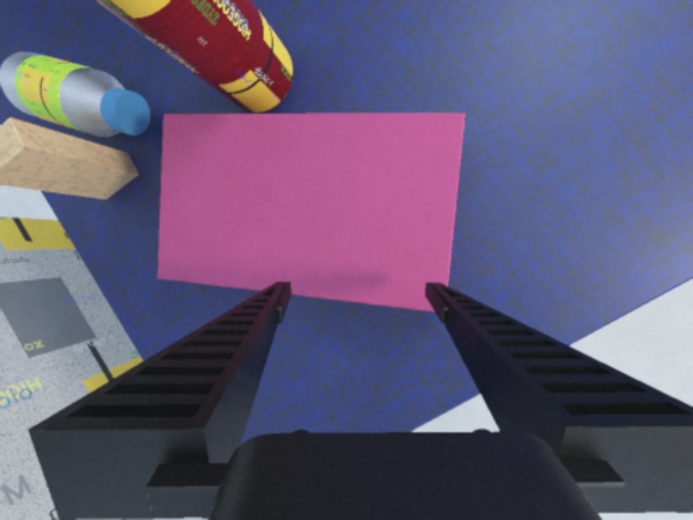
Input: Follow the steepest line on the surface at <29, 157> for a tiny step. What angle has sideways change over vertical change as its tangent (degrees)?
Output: 0
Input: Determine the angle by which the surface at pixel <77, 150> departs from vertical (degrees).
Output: 0
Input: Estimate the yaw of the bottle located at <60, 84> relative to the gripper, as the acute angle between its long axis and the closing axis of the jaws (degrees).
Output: 18
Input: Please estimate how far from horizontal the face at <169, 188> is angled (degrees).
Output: 0
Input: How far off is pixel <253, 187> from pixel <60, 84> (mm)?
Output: 159
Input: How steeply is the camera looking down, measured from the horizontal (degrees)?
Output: 77
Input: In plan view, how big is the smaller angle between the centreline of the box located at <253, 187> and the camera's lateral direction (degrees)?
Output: 5
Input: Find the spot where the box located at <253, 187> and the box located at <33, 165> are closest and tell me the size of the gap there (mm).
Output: 55
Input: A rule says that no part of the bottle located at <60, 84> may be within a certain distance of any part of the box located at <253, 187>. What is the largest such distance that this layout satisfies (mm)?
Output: 39
